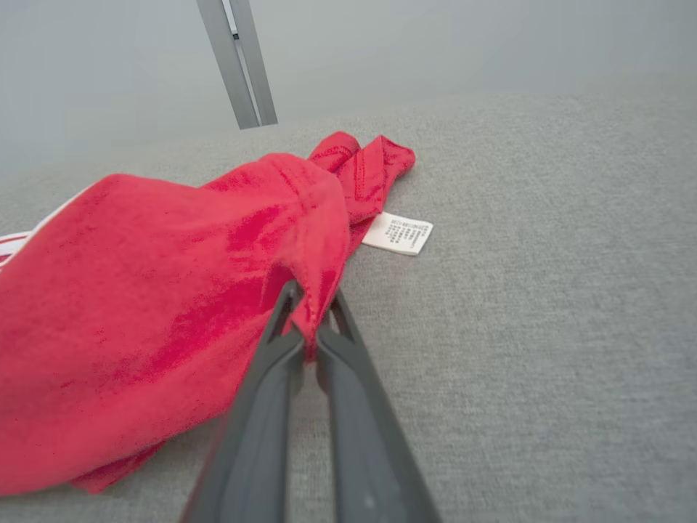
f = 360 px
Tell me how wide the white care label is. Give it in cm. My estimate is 3.1 centimeters.
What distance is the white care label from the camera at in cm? Maybe 19.6 centimeters.
